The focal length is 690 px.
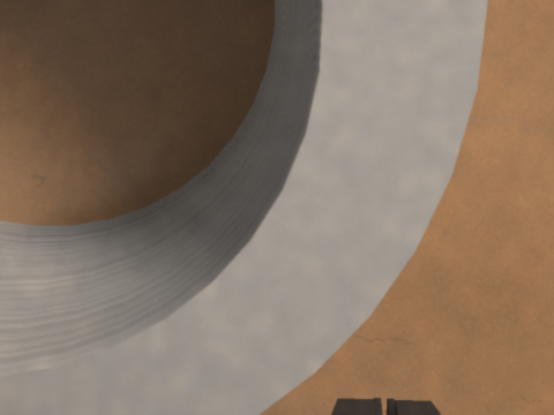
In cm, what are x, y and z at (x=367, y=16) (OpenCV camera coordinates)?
(0.9, -1.9, 6.9)

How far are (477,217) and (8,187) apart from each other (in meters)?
0.085

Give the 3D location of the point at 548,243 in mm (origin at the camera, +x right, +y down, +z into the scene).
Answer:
(54, 7, 134)

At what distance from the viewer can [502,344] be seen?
0.141 metres

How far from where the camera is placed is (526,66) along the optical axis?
12.2cm

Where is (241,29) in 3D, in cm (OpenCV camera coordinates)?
(-0.6, -3.0, 11.5)

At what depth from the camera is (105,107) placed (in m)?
0.117

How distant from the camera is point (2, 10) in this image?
0.363 feet

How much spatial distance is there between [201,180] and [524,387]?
0.084 meters

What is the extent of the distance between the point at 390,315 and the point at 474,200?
1.11 inches

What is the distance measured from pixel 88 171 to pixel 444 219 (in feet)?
0.216

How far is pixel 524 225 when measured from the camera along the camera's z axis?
13.2 centimetres

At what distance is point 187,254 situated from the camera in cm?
9.1

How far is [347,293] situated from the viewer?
0.079 metres

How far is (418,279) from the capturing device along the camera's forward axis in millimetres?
134

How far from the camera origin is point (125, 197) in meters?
0.123
